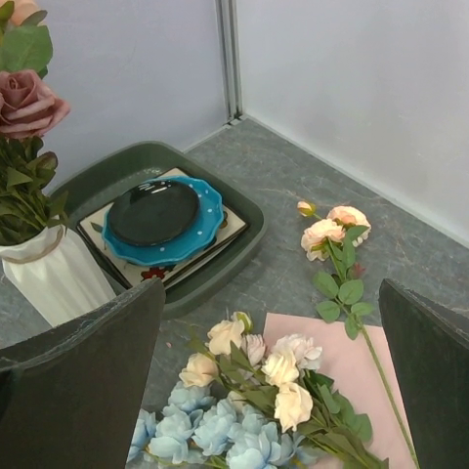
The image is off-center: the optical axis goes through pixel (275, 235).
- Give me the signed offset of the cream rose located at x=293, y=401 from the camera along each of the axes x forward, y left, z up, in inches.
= (16.1, -0.8, -7.0)
